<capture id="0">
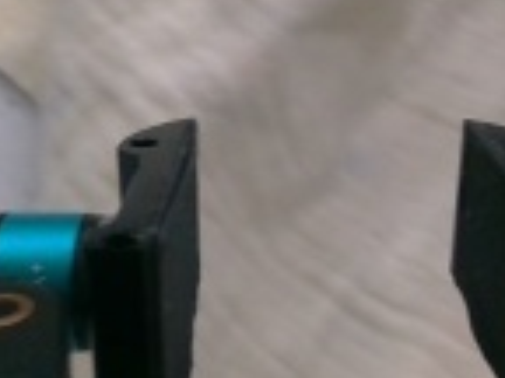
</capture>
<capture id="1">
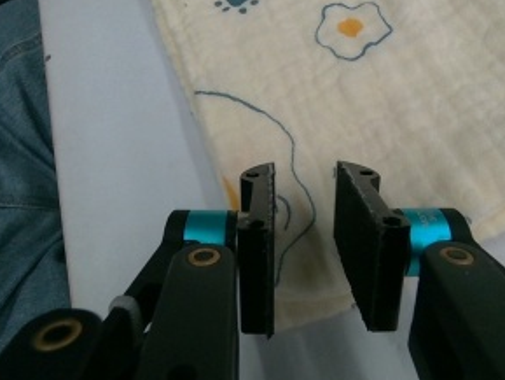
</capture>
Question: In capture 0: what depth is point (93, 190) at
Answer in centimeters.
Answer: That's 17.7 cm.

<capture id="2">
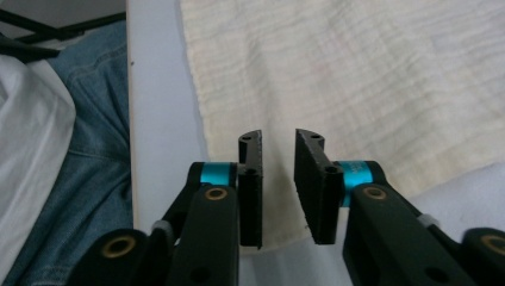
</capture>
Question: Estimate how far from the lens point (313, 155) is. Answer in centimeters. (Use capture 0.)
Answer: That's 21.1 cm.

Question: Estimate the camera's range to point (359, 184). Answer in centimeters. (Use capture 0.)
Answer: Point (359, 184) sits about 21.3 cm away.

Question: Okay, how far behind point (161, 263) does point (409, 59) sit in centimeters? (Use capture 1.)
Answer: Point (409, 59) is 5.6 cm farther back.

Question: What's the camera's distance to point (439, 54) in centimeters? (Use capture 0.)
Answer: Looks like 25.1 cm.

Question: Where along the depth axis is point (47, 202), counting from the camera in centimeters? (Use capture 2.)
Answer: It's 21.1 cm away.

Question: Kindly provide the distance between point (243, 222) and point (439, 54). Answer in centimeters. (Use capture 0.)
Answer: Roughly 10.0 cm.

